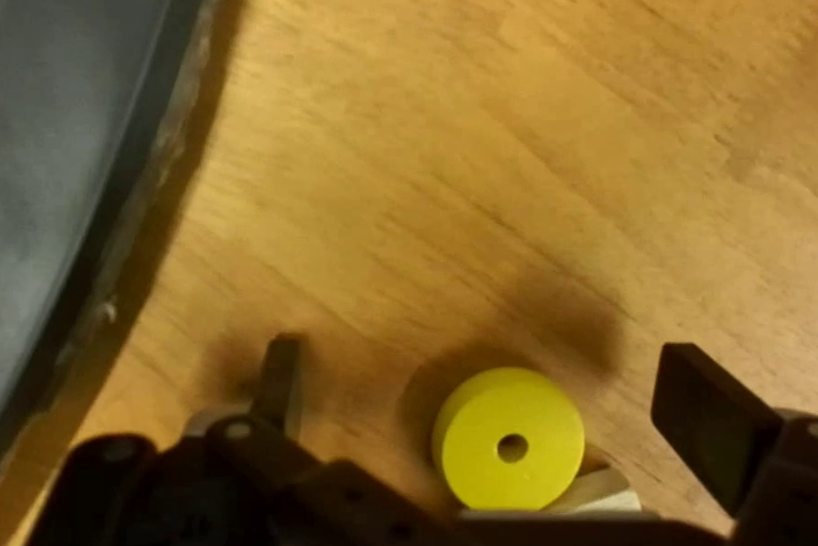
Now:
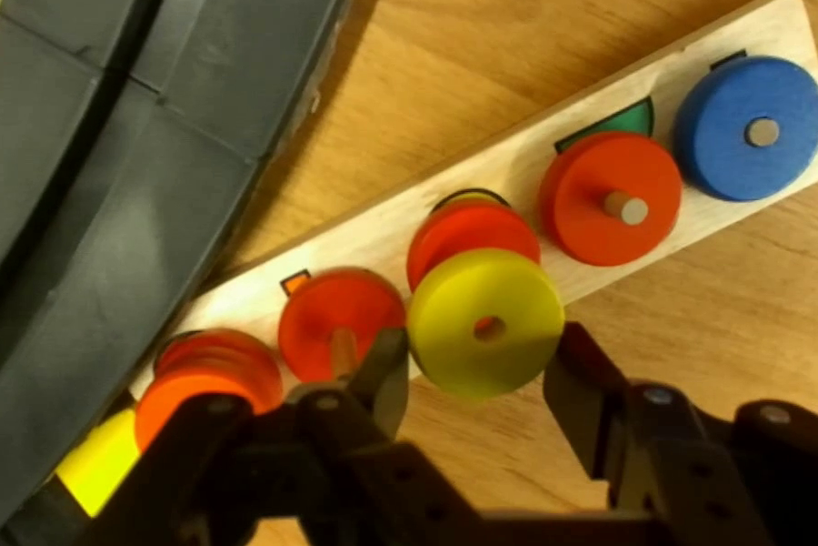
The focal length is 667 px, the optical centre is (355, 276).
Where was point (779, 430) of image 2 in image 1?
on the gripper
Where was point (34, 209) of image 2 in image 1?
out of view
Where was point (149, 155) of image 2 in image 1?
out of view
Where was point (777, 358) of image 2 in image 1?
out of view
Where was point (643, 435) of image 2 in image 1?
on the gripper
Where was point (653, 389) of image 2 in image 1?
on the gripper
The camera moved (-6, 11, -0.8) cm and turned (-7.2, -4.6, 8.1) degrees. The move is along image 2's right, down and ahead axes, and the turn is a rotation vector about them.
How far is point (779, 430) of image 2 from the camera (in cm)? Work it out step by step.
In image 1: it moves with the camera, so can't triangulate
Estimated depth ≈ 11.4 cm
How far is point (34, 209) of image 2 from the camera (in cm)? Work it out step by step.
In image 1: out of view, so can't triangulate
Estimated depth ≈ 15.0 cm
